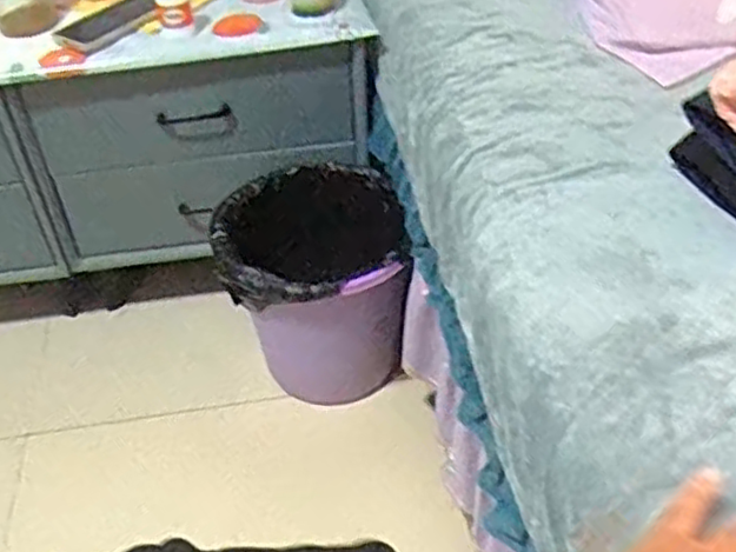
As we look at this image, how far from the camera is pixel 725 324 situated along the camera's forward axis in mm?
593

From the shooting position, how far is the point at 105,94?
1.075 meters

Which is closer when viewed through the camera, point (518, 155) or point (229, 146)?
point (518, 155)

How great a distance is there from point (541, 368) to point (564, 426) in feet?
0.179

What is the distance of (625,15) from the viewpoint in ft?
2.999

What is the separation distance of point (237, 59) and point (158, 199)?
261 millimetres

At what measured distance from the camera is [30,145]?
112.9 centimetres

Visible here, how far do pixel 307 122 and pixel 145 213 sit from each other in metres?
0.294

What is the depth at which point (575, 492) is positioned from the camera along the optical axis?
0.533 m

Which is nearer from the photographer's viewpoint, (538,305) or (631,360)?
(631,360)

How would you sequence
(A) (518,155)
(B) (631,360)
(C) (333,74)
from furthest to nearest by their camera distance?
1. (C) (333,74)
2. (A) (518,155)
3. (B) (631,360)

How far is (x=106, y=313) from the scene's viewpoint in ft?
4.488

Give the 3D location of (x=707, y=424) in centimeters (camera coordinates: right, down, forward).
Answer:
(21.8, 9.5, 53.2)

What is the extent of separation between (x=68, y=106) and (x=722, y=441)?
0.918 m

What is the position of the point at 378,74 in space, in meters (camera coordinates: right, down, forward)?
(0.014, -0.274, 1.090)

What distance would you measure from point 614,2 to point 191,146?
590mm

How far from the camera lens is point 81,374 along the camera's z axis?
1.411 metres

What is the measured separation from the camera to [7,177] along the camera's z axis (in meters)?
1.174

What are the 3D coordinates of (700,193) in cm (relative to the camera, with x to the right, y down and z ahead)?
(27.9, -7.0, 69.4)

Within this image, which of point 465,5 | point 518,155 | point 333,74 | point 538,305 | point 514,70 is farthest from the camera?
point 333,74

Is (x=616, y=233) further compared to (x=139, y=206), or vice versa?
(x=139, y=206)

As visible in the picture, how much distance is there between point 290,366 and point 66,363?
0.490 meters

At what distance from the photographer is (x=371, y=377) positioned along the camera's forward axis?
119.1cm
